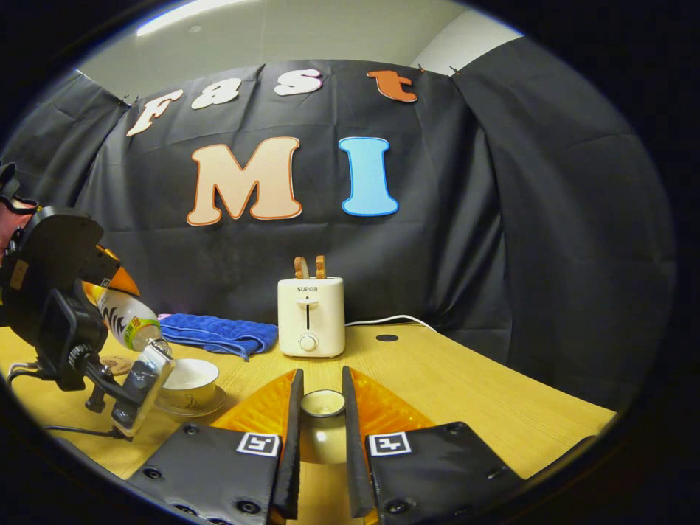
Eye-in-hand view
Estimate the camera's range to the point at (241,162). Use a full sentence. The point at (241,162) sits 67.3 centimetres from the camera.
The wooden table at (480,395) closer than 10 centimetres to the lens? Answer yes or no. No
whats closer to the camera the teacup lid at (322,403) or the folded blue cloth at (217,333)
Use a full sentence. For the teacup lid at (322,403) versus the folded blue cloth at (217,333), closer to the camera is the teacup lid.
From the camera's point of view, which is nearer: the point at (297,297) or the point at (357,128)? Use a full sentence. For the point at (297,297) versus the point at (357,128), closer to the camera is the point at (297,297).
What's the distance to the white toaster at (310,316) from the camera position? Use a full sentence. From the lens, the white toaster at (310,316) is about 44.9 centimetres away.
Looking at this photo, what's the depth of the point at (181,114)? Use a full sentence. In this image, the depth of the point at (181,114) is roughly 65.5 centimetres.
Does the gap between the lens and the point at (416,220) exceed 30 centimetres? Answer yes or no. Yes
